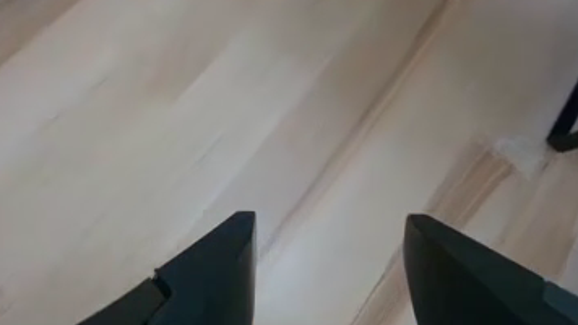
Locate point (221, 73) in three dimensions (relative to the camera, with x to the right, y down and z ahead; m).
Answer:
(-0.033, -0.043, 0.256)

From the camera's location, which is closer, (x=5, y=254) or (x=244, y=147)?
(x=5, y=254)

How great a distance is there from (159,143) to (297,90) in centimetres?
7.5

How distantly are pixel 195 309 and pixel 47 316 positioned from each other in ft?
0.567

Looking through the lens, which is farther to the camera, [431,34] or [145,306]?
[431,34]

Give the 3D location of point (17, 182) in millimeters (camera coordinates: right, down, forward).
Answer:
(-111, 8, 214)

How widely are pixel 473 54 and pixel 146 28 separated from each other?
0.594 ft

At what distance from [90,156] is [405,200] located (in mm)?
155

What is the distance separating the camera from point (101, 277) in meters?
0.219

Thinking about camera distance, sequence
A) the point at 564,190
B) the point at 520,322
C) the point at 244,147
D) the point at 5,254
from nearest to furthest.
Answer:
1. the point at 520,322
2. the point at 5,254
3. the point at 244,147
4. the point at 564,190

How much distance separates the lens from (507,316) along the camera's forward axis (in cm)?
6.6

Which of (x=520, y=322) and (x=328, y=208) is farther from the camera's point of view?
(x=328, y=208)

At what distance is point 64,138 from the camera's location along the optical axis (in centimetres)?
22.3

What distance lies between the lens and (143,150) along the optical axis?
0.771ft

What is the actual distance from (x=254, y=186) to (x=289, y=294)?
53 millimetres

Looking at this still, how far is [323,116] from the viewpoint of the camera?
0.269m

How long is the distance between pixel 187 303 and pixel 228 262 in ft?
0.045

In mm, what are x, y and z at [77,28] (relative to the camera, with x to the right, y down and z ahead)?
(-96, -61, 235)

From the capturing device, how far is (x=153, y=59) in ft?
0.808

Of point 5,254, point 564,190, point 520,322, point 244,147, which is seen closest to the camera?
point 520,322

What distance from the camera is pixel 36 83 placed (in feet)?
0.732

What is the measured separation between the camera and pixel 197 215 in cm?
23.7

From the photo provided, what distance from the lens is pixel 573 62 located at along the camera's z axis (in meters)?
0.318
